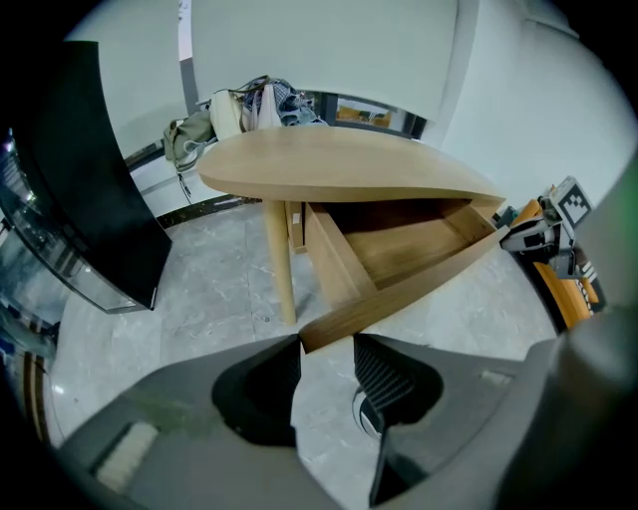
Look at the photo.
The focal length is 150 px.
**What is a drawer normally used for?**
Storing small items

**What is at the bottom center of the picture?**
It is a pair of black, ridged gripper fingers.

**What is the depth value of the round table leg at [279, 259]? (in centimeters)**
Roughly 27.0 cm

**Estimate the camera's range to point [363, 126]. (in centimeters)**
Roughly 89.4 cm

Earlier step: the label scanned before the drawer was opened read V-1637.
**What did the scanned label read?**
The scanned label read V-1637.

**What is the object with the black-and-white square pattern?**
It is a square marker mounted on a device.

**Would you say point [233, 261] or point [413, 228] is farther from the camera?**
Point [233, 261]

